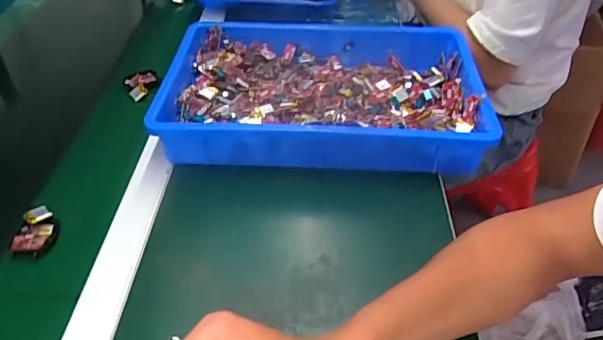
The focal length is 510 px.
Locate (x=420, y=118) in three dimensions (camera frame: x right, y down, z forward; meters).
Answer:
(0.130, -0.056, 0.551)

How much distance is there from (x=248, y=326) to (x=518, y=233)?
24.4 cm

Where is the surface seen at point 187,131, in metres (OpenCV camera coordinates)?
(-0.119, -0.040, 0.529)

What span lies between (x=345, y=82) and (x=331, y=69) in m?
0.027

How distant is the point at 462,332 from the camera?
1.292 feet

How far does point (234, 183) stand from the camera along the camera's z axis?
0.558 metres

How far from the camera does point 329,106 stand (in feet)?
1.955

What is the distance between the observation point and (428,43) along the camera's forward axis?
0.693 m

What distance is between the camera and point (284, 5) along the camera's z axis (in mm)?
809

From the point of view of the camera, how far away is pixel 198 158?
55.7cm

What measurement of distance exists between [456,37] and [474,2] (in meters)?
0.274

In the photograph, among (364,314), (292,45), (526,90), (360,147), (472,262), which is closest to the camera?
(364,314)

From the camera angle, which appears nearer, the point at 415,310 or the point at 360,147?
the point at 415,310

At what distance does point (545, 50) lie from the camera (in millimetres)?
838

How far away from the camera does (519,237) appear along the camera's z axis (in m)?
0.419

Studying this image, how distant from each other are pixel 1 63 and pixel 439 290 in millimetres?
2197

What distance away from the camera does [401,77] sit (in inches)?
26.33

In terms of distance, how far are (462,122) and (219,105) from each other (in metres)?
0.283

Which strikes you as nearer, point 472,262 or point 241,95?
point 472,262

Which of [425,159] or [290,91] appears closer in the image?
[425,159]

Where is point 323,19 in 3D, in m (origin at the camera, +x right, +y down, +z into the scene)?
(0.035, -0.239, 0.809)

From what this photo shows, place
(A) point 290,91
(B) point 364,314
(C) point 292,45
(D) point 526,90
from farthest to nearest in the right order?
(D) point 526,90, (C) point 292,45, (A) point 290,91, (B) point 364,314

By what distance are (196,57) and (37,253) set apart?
1.082 ft
